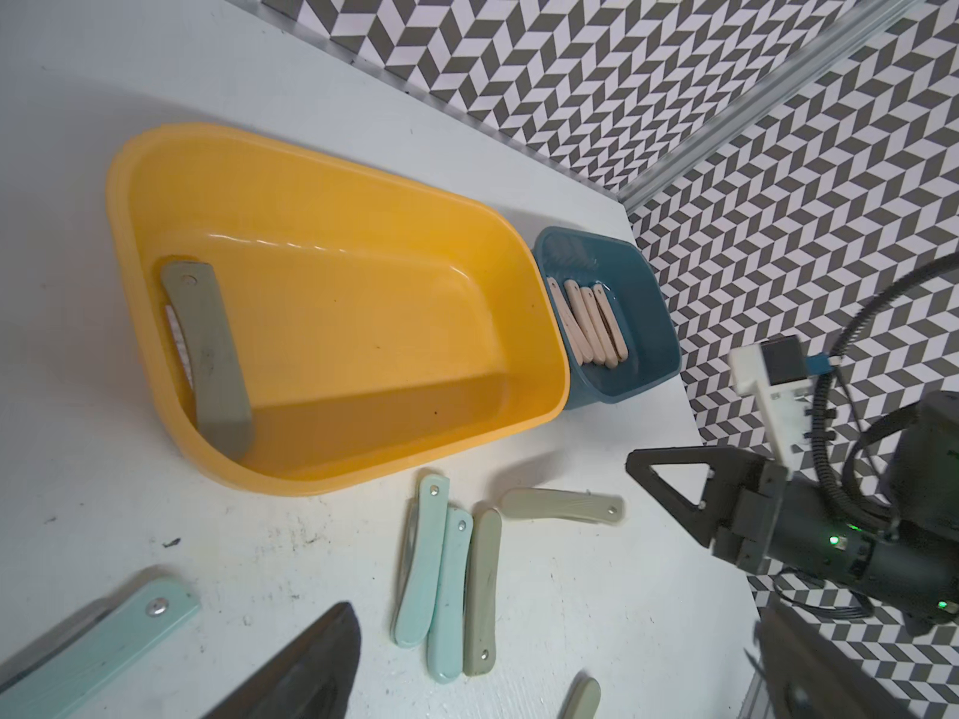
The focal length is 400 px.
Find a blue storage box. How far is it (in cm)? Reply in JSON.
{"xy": [576, 256], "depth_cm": 46.9}
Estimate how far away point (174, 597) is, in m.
0.175
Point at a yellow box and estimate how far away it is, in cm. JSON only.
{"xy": [392, 320], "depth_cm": 30.4}
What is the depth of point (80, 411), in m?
0.176
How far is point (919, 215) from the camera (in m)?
0.518
